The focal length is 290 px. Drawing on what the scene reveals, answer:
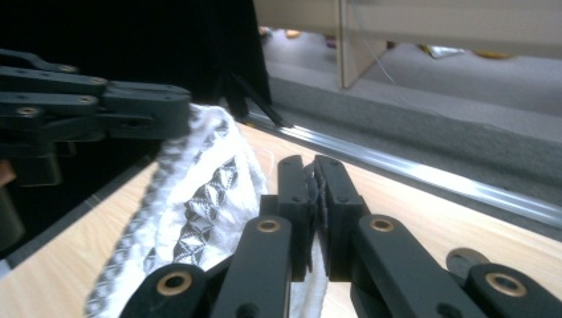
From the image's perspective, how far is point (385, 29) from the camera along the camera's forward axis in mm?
1430

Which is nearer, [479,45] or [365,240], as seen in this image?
[365,240]

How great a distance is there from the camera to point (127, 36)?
1.065 metres

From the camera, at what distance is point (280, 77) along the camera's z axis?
200.7 centimetres

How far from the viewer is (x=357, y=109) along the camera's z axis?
5.287ft

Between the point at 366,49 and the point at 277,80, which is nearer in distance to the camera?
the point at 366,49

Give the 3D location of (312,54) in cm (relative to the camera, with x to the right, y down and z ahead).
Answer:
(23.8, -78.2, 216.4)

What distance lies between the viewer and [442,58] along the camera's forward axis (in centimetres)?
182.7

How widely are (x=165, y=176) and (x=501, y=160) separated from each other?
1440 mm

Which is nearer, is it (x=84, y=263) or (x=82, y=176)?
(x=84, y=263)

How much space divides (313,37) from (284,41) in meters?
0.246

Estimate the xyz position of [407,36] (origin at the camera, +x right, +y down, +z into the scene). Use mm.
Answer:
(615, -593, 1385)

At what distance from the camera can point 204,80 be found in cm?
141.8

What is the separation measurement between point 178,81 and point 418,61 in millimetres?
1490

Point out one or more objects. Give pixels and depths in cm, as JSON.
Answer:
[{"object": "cloth", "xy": [199, 192], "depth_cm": 13.3}]

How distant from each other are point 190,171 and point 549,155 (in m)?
1.538

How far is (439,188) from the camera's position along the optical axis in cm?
116.3

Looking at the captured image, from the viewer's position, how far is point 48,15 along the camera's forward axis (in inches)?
34.43
